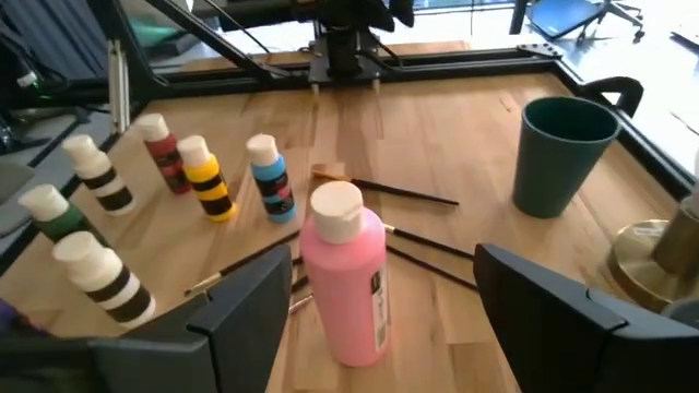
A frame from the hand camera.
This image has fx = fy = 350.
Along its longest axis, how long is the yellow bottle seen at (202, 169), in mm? 99 millimetres
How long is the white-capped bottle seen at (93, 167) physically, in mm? 99 millimetres
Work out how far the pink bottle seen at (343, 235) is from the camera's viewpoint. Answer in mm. 185 millimetres
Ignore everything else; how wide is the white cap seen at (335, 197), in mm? 25 millimetres
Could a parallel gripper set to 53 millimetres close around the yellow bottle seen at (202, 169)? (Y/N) Y
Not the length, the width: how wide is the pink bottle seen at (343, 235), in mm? 45 millimetres
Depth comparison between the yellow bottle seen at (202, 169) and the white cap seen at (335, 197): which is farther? the yellow bottle
